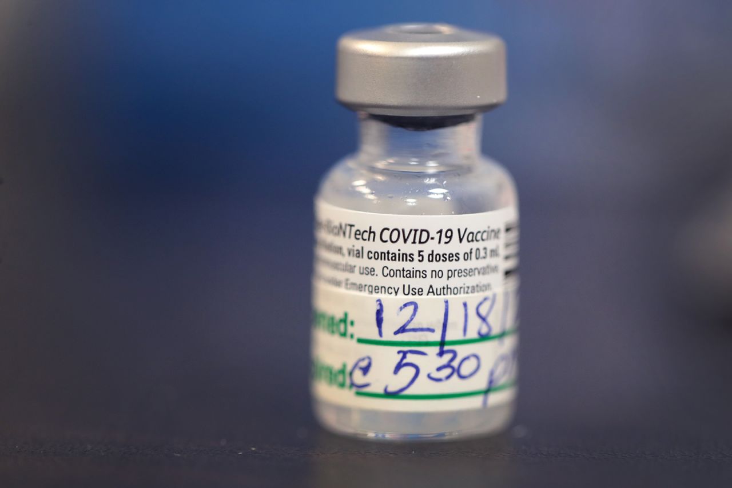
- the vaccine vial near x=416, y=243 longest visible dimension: 0.03 meters
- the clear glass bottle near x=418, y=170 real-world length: 0.03 meters
